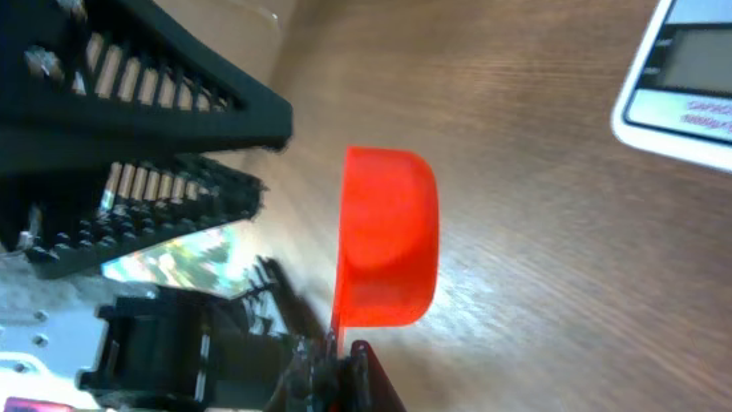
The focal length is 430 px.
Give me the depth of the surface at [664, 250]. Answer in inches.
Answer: 6.7
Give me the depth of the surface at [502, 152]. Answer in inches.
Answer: 10.0
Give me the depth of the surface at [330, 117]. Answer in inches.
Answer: 19.9
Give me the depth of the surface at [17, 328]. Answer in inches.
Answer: 10.4
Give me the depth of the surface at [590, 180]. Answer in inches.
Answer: 8.0
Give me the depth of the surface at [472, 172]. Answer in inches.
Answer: 10.7
